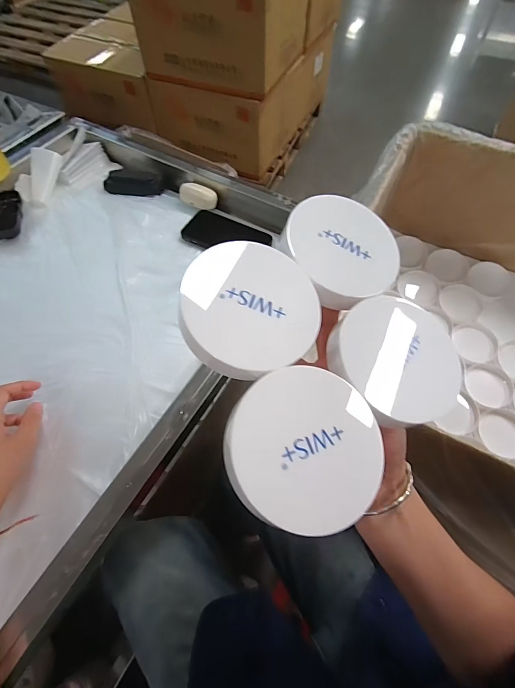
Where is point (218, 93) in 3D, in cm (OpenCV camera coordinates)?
(-16.0, -101.4, 139.7)

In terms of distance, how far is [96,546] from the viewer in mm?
332

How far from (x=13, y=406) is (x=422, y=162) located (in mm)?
713

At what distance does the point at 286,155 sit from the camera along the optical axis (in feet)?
5.914

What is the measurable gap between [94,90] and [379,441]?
2057mm

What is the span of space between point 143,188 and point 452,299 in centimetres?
64.5

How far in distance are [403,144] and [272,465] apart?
1.884 ft

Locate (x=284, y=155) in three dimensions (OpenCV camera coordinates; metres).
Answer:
(0.140, -0.968, 1.777)

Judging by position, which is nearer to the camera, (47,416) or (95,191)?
(47,416)

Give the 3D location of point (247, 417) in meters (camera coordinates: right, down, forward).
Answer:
(-0.005, 0.034, 0.163)

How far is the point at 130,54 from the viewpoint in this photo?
1.525m

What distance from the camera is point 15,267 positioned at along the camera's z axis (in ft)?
1.843

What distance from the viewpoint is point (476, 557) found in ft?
1.383

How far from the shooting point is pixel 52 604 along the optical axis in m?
0.311

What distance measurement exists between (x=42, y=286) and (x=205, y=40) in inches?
48.85

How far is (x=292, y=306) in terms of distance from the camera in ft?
0.628

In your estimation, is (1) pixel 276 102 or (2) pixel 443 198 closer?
(2) pixel 443 198

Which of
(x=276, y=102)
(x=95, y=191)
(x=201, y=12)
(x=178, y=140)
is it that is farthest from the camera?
(x=178, y=140)

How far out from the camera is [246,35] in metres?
1.164

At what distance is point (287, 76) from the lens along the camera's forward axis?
4.747 ft

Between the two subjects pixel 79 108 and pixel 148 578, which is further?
pixel 79 108

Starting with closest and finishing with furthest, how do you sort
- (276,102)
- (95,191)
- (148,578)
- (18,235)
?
(148,578) < (18,235) < (95,191) < (276,102)

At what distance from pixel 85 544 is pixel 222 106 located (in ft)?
5.241
